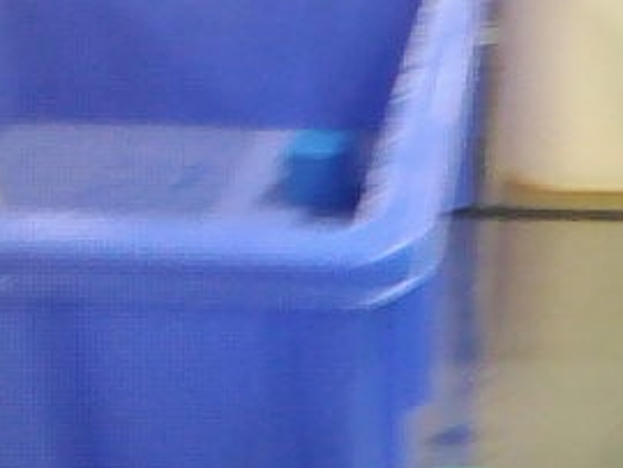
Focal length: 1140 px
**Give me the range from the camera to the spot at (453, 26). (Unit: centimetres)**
45.2

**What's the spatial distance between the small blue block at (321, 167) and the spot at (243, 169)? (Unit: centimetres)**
8.3

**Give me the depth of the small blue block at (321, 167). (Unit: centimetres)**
64.9

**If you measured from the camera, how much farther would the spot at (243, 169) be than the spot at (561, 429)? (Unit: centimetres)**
23.5

